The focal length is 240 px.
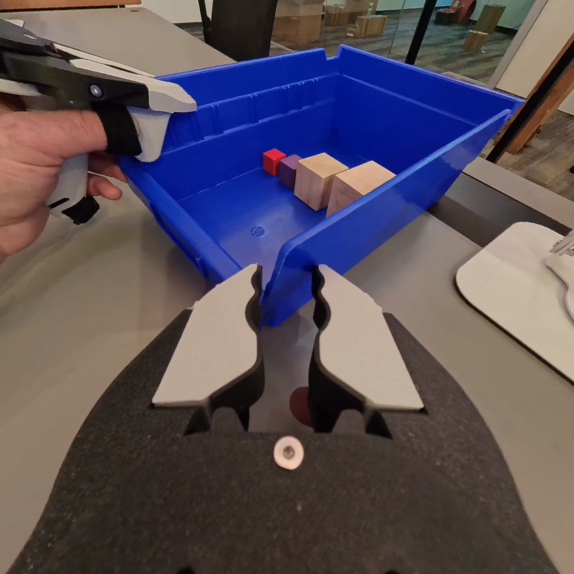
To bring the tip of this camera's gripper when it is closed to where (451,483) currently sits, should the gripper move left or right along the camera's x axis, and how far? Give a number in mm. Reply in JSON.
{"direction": "right", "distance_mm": 31}

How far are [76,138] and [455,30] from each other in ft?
23.05

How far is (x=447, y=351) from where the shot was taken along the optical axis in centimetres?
18.5

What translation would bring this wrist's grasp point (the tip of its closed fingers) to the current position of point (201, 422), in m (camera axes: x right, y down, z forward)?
(-0.023, 0.046, -0.080)

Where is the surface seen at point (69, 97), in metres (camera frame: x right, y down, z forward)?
(-0.128, -0.111, 0.141)

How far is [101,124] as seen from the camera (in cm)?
16.5

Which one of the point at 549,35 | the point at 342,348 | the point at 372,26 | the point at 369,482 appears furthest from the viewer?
the point at 372,26

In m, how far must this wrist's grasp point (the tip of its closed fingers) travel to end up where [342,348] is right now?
0.07

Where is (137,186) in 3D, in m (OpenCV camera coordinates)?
(-0.117, -0.079, 0.188)

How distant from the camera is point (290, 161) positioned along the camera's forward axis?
0.28 meters

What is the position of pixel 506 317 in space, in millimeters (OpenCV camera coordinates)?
(181, 26, 199)

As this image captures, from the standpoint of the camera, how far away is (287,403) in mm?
159

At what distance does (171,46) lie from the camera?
28.89 inches

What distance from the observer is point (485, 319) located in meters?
0.20

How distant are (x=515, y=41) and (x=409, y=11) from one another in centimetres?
282.1

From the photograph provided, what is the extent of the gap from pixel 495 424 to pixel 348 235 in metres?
0.16

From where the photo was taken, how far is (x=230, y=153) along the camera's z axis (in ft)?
0.90

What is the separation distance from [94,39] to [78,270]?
3.313 ft

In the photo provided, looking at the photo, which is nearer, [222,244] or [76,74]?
[76,74]

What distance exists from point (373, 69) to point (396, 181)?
24.1 cm

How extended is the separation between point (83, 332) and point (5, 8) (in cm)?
157.3

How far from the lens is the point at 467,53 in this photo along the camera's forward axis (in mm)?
3646

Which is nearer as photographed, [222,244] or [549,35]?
[222,244]

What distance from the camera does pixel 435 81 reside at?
0.25 m

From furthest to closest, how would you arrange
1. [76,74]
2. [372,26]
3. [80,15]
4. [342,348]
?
[372,26] → [80,15] → [76,74] → [342,348]

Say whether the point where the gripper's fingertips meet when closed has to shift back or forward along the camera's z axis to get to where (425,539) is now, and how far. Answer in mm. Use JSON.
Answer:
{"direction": "back", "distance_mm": 104}

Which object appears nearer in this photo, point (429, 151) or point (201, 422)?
point (201, 422)
